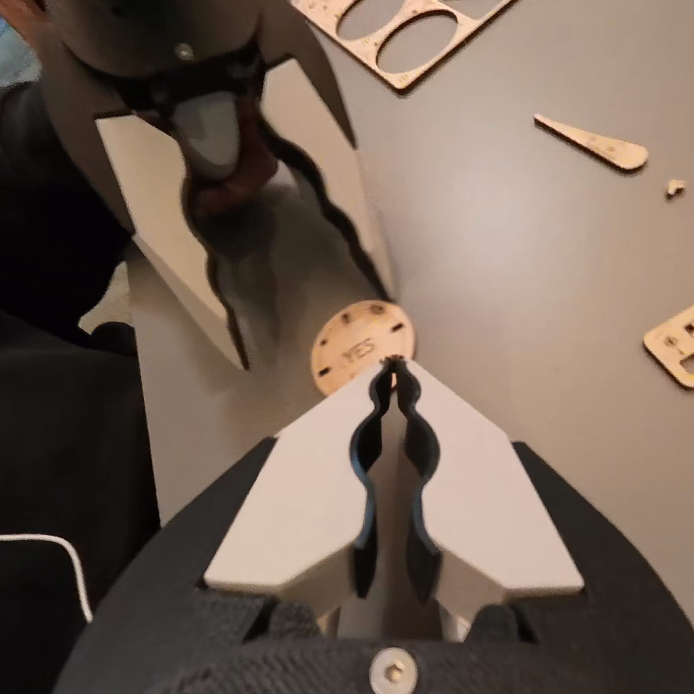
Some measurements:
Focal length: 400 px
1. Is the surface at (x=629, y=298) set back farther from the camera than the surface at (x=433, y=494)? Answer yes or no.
yes
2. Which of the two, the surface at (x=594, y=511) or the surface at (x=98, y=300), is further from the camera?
surface at (x=98, y=300)
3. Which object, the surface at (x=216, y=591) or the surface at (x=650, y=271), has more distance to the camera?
surface at (x=650, y=271)
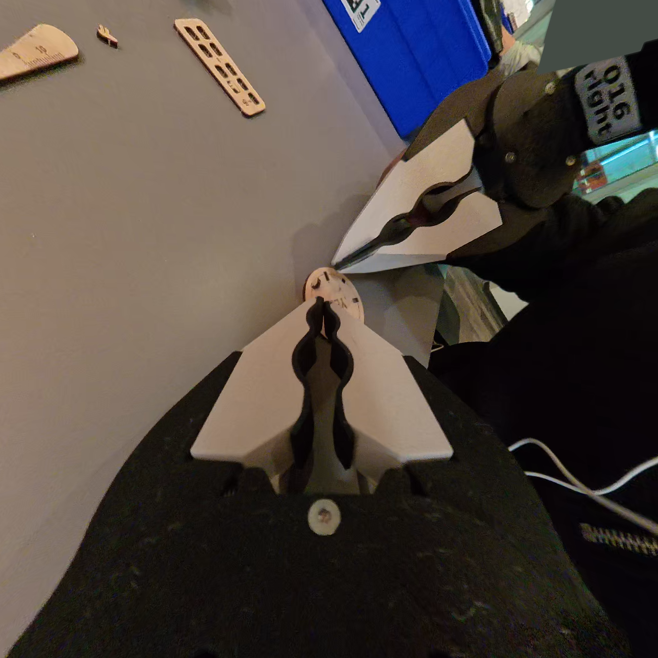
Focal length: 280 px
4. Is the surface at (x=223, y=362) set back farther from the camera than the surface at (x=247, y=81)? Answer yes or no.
no
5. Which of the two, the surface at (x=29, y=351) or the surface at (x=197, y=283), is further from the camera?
surface at (x=197, y=283)
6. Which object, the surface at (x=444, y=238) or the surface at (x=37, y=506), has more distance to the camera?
surface at (x=444, y=238)
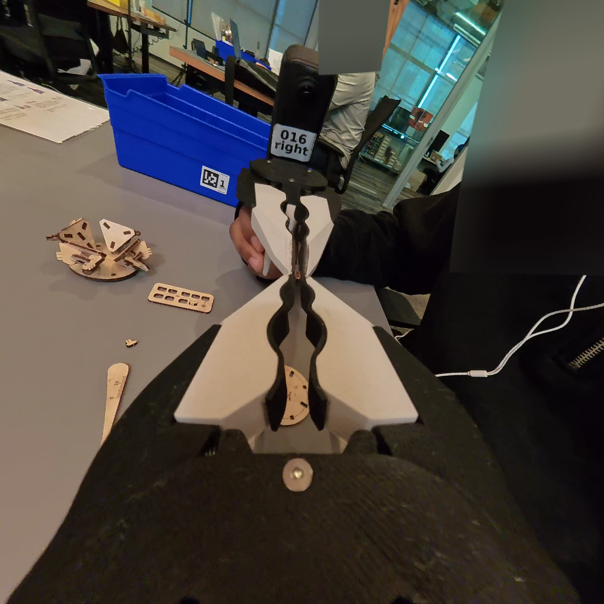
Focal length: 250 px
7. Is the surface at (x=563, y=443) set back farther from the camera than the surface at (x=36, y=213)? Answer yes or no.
no
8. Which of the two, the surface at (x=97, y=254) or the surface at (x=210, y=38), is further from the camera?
surface at (x=210, y=38)
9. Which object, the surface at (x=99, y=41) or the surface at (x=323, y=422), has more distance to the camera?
surface at (x=99, y=41)
